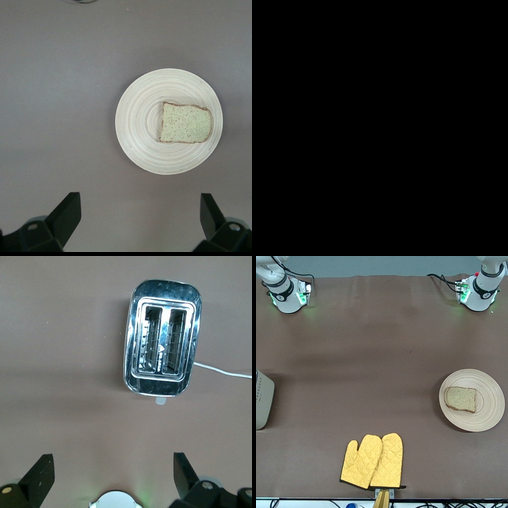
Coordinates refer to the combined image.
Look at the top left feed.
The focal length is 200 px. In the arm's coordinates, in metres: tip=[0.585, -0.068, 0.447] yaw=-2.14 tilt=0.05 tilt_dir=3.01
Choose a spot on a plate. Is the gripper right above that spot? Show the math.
Plate: at (138, 121)
Where the gripper would land: (146, 129)
Offset right in the picture ≈ -0.021 m
Offset up in the picture ≈ 0.025 m
Picture right, in the arm's axes = (cos(yaw), sin(yaw)) = (cos(-2.14), sin(-2.14)) = (-0.539, -0.842)
Picture up, in the arm's axes = (-sin(yaw), cos(yaw)) = (0.842, -0.539)
Move = offset right × picture right + offset up × picture up = -0.021 × (-0.539, -0.842) + 0.025 × (0.842, -0.539) = (0.032, 0.004) m
Target = tip + move = (0.585, -0.068) + (0.032, 0.004) = (0.617, -0.064) m
Distance to move = √(0.032² + 0.004²) = 0.032 m
Lined up (within 0.02 m)? 0.032 ≥ 0.02, so no
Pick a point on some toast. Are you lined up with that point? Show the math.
Toast: at (186, 123)
Where the gripper would land: (146, 129)
Offset right in the picture ≈ 0.113 m
Offset up in the picture ≈ 0.016 m
Picture right, in the arm's axes = (cos(yaw), sin(yaw)) = (cos(-2.14), sin(-2.14)) = (-0.539, -0.842)
Picture up, in the arm's axes = (-sin(yaw), cos(yaw)) = (0.842, -0.539)
Move = offset right × picture right + offset up × picture up = 0.113 × (-0.539, -0.842) + 0.016 × (0.842, -0.539) = (-0.047, -0.104) m
Target = tip + move = (0.585, -0.068) + (-0.047, -0.104) = (0.538, -0.172) m
Distance to move = √((-0.047)² + (-0.104)²) = 0.114 m
Lined up (within 0.02 m)? 0.114 ≥ 0.02, so no
